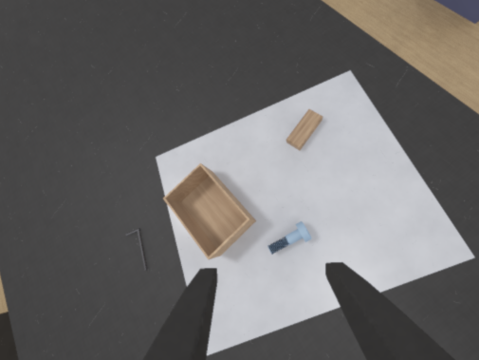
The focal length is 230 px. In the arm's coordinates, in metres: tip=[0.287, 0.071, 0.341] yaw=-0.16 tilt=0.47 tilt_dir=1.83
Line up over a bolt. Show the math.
Bolt: pixel (290, 238)
Going straight down, the gripper lands at: (290, 242)
Error right in the image: about 0.001 m
Error up in the image: about 0.005 m
Image right, in the arm's axes = (cos(yaw), sin(yaw)) = (cos(-0.16), sin(-0.16)) = (0.987, -0.159)
Image up, in the arm's axes = (-sin(yaw), cos(yaw)) = (0.159, 0.987)
Move = error right * image right + error up * image up = 0.001 * (0.987, -0.159) + 0.005 * (0.159, 0.987) = (0.002, 0.005) m
New position = tip + move = (0.287, 0.071) + (0.002, 0.005) = (0.289, 0.076) m
Distance to move = sqrt(0.002^2 + 0.005^2) = 0.005 m
Lined up already (within 0.02 m)? 0.005 < 0.02, so yes
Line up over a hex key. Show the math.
Hex key: pixel (141, 245)
Going straight down, the gripper lands at: (290, 242)
Error right in the image: about -0.268 m
Error up in the image: about 0.002 m
Image right, in the arm's axes = (cos(yaw), sin(yaw)) = (cos(-0.16), sin(-0.16)) = (0.987, -0.159)
Image up, in the arm's axes = (-sin(yaw), cos(yaw)) = (0.159, 0.987)
Move = error right * image right + error up * image up = -0.268 * (0.987, -0.159) + 0.002 * (0.159, 0.987) = (-0.264, 0.045) m
New position = tip + move = (0.287, 0.071) + (-0.264, 0.045) = (0.023, 0.116) m
Distance to move = sqrt((-0.264)^2 + 0.045^2) = 0.268 m
Lined up already (within 0.02 m)? 0.268 >= 0.02, so no
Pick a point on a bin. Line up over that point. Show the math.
Bin: pixel (209, 211)
Going straight down, the gripper lands at: (290, 242)
Error right in the image: about -0.139 m
Error up in the image: about 0.056 m
Image right, in the arm's axes = (cos(yaw), sin(yaw)) = (cos(-0.16), sin(-0.16)) = (0.987, -0.159)
Image up, in the arm's axes = (-sin(yaw), cos(yaw)) = (0.159, 0.987)
Move = error right * image right + error up * image up = -0.139 * (0.987, -0.159) + 0.056 * (0.159, 0.987) = (-0.128, 0.077) m
New position = tip + move = (0.287, 0.071) + (-0.128, 0.077) = (0.159, 0.148) m
Distance to move = sqrt((-0.128)^2 + 0.077^2) = 0.149 m
Lined up already (within 0.02 m)? 0.149 >= 0.02, so no
